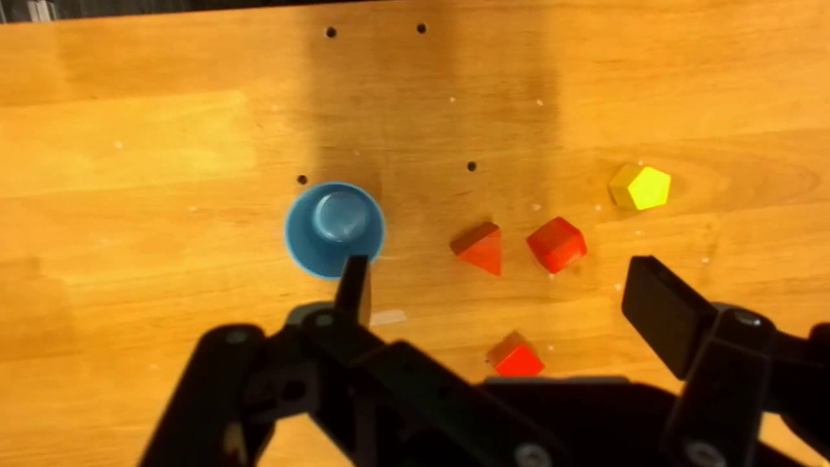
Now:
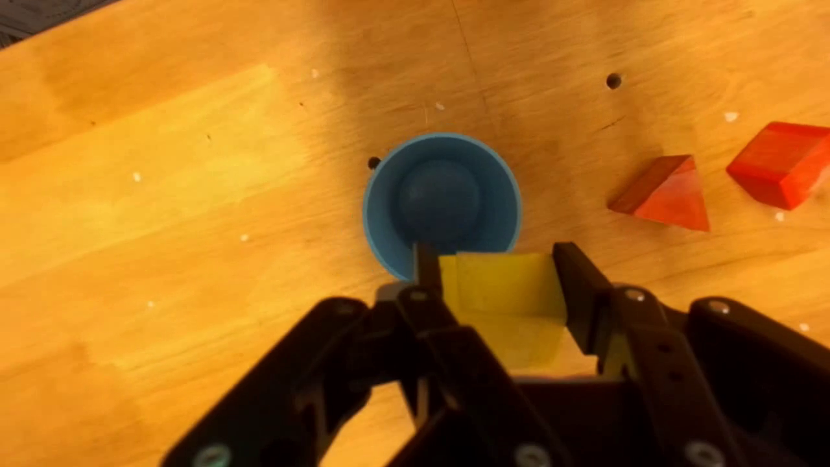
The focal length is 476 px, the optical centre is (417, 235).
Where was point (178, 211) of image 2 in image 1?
[145, 177]
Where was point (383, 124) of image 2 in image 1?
[314, 155]
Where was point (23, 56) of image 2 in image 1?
[47, 31]
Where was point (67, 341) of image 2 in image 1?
[25, 254]
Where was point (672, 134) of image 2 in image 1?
[499, 209]
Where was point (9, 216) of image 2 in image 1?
[1, 147]
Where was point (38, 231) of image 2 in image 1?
[24, 165]
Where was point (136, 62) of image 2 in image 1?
[140, 62]
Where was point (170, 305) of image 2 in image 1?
[121, 245]
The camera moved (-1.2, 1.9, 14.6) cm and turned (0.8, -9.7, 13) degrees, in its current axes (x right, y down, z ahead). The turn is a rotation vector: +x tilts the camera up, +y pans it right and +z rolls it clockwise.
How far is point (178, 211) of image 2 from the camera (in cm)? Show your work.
In image 1: (145, 177)
Lens distortion: small
With the camera's turn undone = (145, 177) rotated by (-0.8, 9.7, -13) degrees = (238, 237)
Parallax in x = 238 - 178 = 60 px
Pixels from centre = 238 - 417 = -179 px
Depth = (focal length · move right - pixels from centre · move ahead) / parallax = (476 · (-1.2) - (-179) · 14.6) / 60 = (-571.2 - (-2613.4)) / 60 = 2042.2 / 60 = 34.0 cm
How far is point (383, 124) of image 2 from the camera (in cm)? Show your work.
In image 1: (314, 155)
Lens distortion: small
With the camera's turn undone = (314, 155) rotated by (-0.8, 9.7, -13) degrees = (382, 179)
Parallax in y = 179 - 124 = 55 px
Pixels from centre = 179 - 235 = -56 px
Depth = (focal length · move down - pixels from centre · move ahead) / parallax = (476 · 1.9 - (-56) · 14.6) / 55 = (904.4 - (-817.6)) / 55 = 1722 / 55 = 31.3 cm
